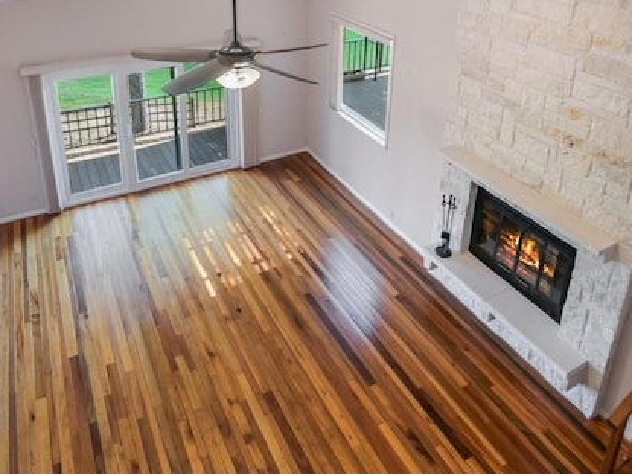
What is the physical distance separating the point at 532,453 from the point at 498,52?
9.46 feet

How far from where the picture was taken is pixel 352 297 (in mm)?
5569

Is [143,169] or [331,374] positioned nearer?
[331,374]

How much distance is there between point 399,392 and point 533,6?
114 inches

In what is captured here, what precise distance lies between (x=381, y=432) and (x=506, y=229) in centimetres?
199

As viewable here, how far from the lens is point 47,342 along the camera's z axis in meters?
4.92

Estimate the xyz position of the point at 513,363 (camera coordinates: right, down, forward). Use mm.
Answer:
(1569, 1007, 4882)

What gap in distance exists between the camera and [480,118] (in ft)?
16.2

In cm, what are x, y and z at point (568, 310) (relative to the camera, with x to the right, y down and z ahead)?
(185, 54, 453)

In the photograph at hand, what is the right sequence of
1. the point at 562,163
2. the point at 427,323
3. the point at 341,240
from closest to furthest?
1. the point at 562,163
2. the point at 427,323
3. the point at 341,240

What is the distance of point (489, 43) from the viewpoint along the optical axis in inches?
184

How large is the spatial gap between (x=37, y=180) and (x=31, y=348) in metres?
2.41

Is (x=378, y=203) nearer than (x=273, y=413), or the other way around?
(x=273, y=413)

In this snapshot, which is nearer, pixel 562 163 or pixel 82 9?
pixel 562 163

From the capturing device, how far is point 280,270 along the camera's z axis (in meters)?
5.91

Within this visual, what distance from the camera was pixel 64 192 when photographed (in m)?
6.78

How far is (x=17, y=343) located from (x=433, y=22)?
446 centimetres

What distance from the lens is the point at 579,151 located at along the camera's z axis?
13.6 feet

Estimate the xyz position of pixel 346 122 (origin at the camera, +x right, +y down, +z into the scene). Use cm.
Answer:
(35, -135, 716)

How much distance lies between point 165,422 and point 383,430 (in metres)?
1.55

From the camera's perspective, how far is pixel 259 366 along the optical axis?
4751 millimetres

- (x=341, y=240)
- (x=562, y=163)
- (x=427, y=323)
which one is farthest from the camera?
(x=341, y=240)

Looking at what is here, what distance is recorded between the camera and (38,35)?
5936 millimetres
